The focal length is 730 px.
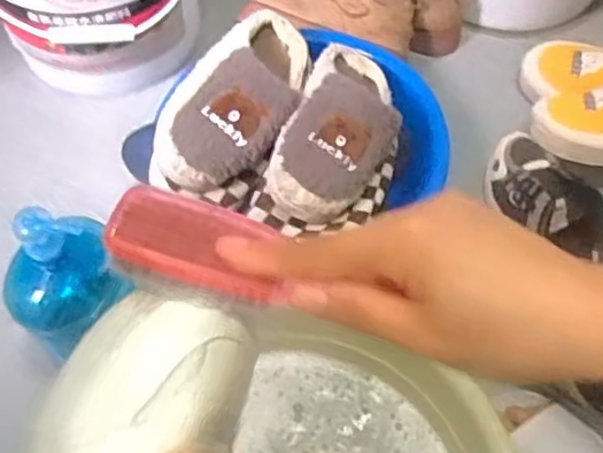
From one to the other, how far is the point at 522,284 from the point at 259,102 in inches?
20.68

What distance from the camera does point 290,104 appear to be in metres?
0.766

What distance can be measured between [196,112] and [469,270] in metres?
0.536

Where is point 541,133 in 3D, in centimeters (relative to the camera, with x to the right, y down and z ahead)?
(29.6, -11.4, 87.2)

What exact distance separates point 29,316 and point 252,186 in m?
0.256

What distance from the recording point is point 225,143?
0.744 m

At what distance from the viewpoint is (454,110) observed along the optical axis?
92.3cm

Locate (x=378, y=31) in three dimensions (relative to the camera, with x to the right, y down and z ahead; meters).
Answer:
(0.100, -0.253, 0.924)

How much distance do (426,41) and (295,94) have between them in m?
0.319

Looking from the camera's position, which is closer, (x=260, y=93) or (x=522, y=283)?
(x=522, y=283)

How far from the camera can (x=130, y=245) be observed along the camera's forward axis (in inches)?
12.17

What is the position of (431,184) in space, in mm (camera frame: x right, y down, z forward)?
(157, -51, 865)

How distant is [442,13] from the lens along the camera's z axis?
0.959 m

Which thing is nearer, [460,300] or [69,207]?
[460,300]

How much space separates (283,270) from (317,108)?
0.461 metres

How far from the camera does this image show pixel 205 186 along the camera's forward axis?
746 mm

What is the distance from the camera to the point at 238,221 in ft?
1.081

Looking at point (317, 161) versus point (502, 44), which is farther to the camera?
point (502, 44)

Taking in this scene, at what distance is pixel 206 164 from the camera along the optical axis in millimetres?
738

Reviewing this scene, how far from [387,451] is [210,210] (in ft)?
1.373

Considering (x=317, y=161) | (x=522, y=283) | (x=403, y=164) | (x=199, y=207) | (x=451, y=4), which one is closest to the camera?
(x=522, y=283)

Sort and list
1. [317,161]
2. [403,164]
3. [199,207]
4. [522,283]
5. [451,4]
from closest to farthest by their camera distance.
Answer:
[522,283] < [199,207] < [317,161] < [403,164] < [451,4]

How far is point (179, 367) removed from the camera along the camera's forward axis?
12.05 inches
